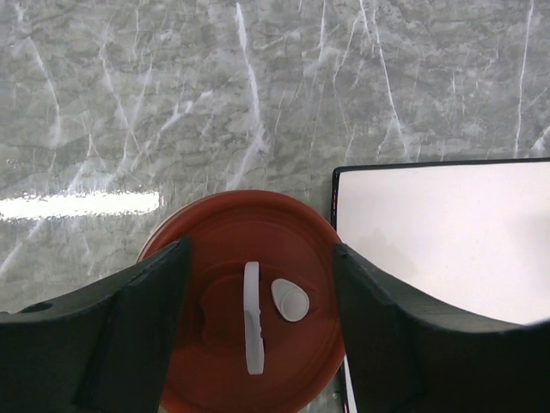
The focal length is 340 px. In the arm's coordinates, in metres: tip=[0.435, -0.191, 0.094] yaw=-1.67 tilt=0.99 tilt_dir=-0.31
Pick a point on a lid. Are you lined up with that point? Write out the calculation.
Lid: pixel (235, 228)
Going straight down, the gripper lands at: (254, 247)
Gap right in the image ≈ -0.009 m
Gap up in the image ≈ 0.008 m
Image right, in the arm's axes = (cos(yaw), sin(yaw)) = (cos(-1.67), sin(-1.67)) = (-0.099, -0.995)
Image up, in the arm's axes = (-sin(yaw), cos(yaw)) = (0.995, -0.099)
Move = gap right × image right + gap up × image up = -0.009 × (-0.099, -0.995) + 0.008 × (0.995, -0.099) = (0.009, 0.008) m
Goal = tip + move = (0.435, -0.191) + (0.009, 0.008) = (0.444, -0.183) m
Length of the move = √(0.009² + 0.008²) = 0.012 m
Lined up (within 0.02 m)? 0.012 < 0.02, so yes
